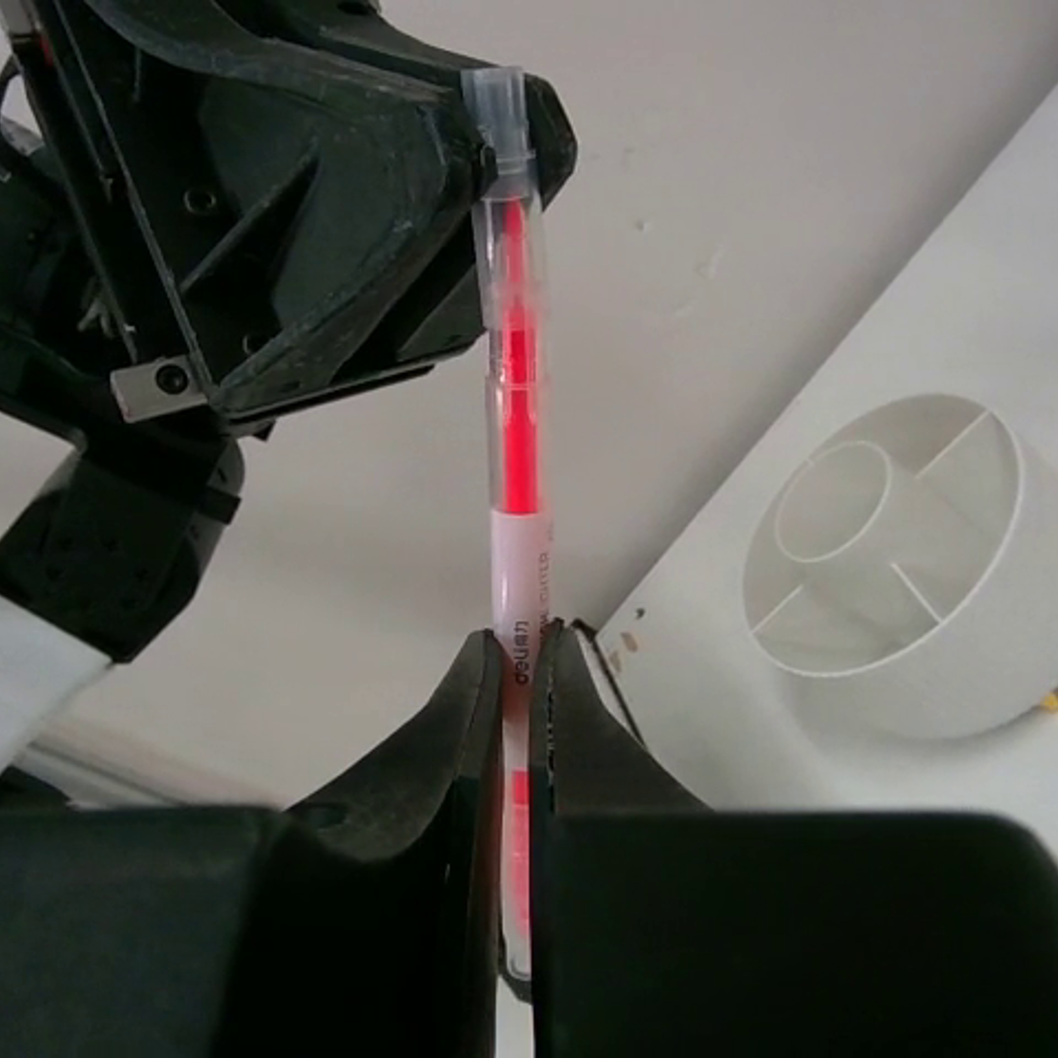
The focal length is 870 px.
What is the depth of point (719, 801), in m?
0.509
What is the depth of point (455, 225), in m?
0.119
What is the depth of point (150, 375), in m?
0.169
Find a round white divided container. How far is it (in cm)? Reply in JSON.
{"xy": [924, 578], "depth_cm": 36.2}
